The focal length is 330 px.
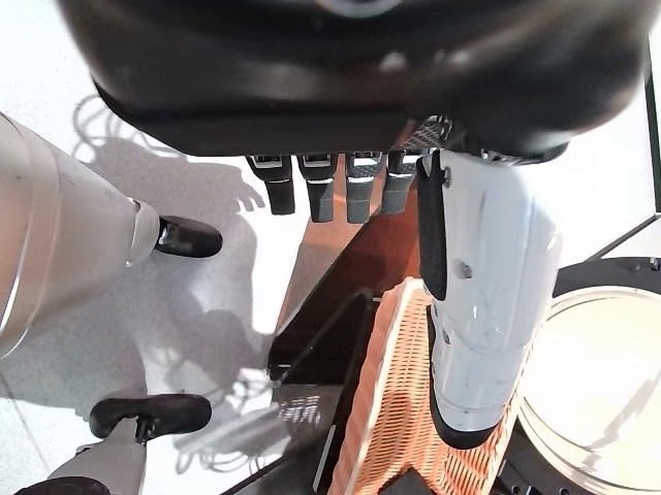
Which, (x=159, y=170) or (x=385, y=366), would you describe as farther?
(x=159, y=170)

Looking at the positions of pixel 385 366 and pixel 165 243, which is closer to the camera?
pixel 385 366

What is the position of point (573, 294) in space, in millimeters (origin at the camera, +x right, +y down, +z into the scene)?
(333, 73, 477)

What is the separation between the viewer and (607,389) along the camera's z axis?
1.536 feet

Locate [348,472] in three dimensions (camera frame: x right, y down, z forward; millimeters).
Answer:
(9, 233, 338)

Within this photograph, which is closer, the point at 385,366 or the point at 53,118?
the point at 385,366

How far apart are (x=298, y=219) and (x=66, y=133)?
14.69 inches

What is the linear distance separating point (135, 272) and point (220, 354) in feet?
0.639

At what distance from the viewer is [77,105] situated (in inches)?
19.21

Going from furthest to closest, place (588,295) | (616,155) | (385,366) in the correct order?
(616,155)
(588,295)
(385,366)

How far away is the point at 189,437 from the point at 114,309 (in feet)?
0.826

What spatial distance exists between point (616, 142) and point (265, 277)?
136.0cm

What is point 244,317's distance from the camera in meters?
0.600

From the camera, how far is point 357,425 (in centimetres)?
35.5

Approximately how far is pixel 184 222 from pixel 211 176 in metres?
0.093

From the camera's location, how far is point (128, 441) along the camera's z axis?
43.7 centimetres

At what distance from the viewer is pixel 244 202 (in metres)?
0.594

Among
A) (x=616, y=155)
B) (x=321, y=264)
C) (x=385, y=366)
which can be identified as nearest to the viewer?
(x=385, y=366)

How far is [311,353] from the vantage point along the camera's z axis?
48.7cm

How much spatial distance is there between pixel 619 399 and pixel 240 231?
0.622 metres

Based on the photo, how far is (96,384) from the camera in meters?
0.509

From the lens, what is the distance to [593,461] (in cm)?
40.7

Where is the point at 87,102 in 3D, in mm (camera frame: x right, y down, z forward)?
(-374, -208, 492)
